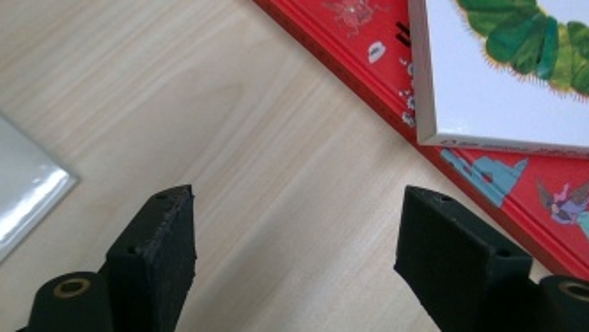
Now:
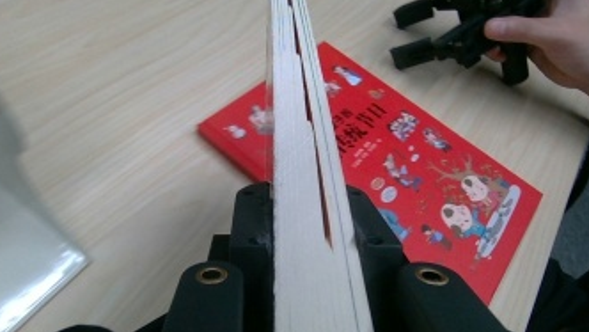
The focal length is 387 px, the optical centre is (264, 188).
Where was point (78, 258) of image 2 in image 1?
[61, 175]
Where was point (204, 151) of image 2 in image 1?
[241, 5]
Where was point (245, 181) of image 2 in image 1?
[304, 54]
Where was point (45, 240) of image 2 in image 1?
[9, 148]
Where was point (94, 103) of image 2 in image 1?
out of view
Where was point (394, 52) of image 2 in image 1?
out of view
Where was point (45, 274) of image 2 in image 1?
[14, 199]
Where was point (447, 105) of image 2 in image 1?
out of view
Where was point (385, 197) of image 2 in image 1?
hidden
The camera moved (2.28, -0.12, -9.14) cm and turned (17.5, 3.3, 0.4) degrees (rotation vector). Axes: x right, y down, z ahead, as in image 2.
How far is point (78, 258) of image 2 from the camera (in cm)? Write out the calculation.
Same point in image 1: (61, 175)
Lens distortion: small
Without the rotation = (61, 175) rotated by (-17.5, -3.3, -0.4) degrees = (23, 299)
Parallax in x = 23 - 78 = -55 px
Pixels from centre = 23 - 264 = -241 px
Depth = (focal length * move right - pixels from centre * move ahead) / parallax = (387 * 2.28 - (-241) * (-9.14)) / (-55) = (882.36 - 2202.74) / (-55) = -1320.38 / (-55) = 24.0 cm
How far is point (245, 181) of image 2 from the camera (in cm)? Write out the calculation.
Same point in image 1: (304, 54)
Lens distortion: small
Without the rotation = (304, 54) rotated by (-17.5, -3.3, -0.4) degrees = (279, 177)
Parallax in x = 279 - 245 = 34 px
Pixels from centre = 279 - 264 = 15 px
Depth = (focal length * move right - pixels from centre * move ahead) / parallax = (387 * 2.28 - 15 * (-9.14)) / 34 = (882.36 - (-137.1)) / 34 = 1019.46 / 34 = 30.0 cm
